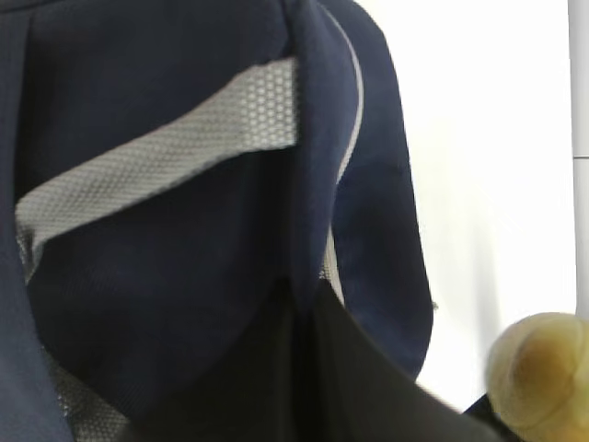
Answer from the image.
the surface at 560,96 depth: 27.4in
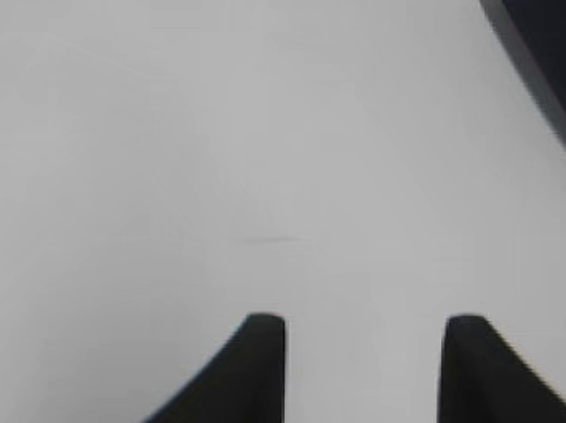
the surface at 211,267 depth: 16.6in
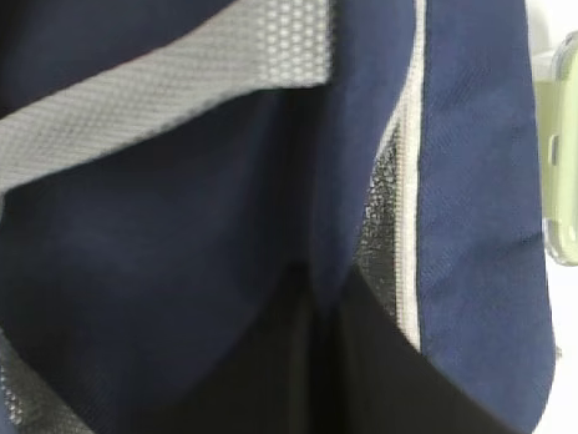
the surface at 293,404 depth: 2.9in
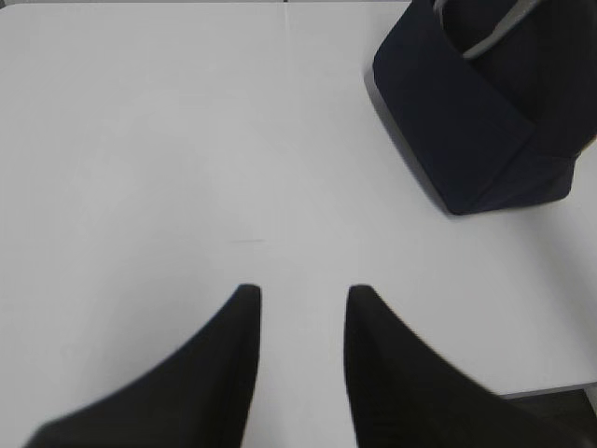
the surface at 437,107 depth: 17.8in
